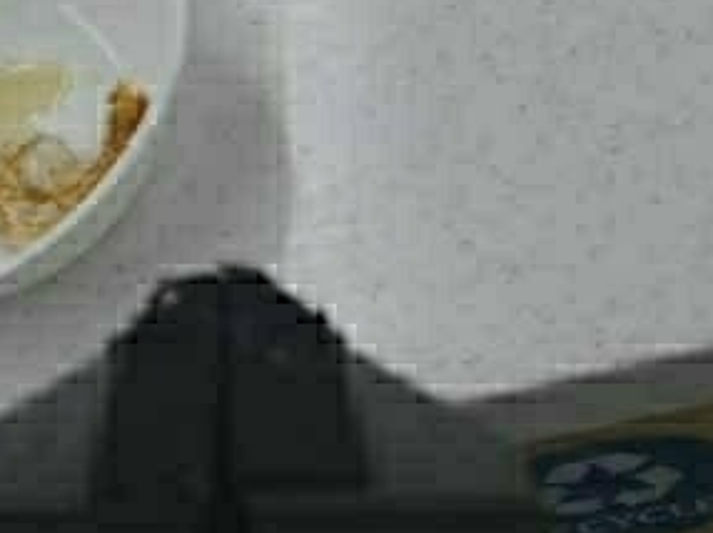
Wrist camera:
| the point at (512, 397) vs the point at (203, 33) closest | point at (512, 397) |
| straight-line distance the point at (512, 397) to the point at (78, 155) (cm) | 13.6 |
| the point at (322, 252) depth estimate (cm) | 40.2 |
| camera range to the point at (78, 155) (cm) | 42.7 |
| the point at (310, 275) distance to camera (cm) | 40.1 |
| the point at (527, 417) range from camera (cm) | 38.7 |
| the point at (569, 100) depth estimate (cm) | 40.0 |
